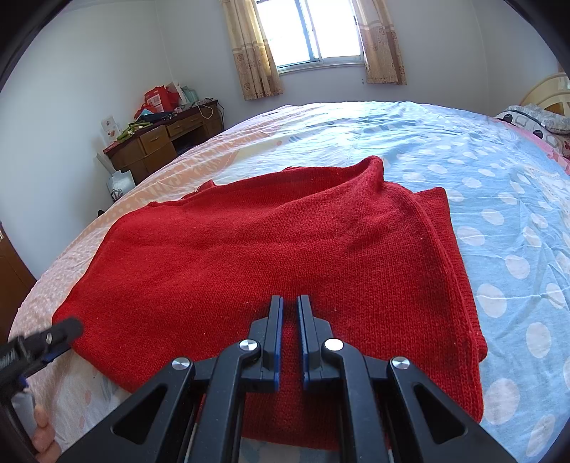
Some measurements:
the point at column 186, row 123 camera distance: 156 centimeters
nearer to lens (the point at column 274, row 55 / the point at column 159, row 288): the point at column 159, row 288
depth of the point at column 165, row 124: 135 centimeters
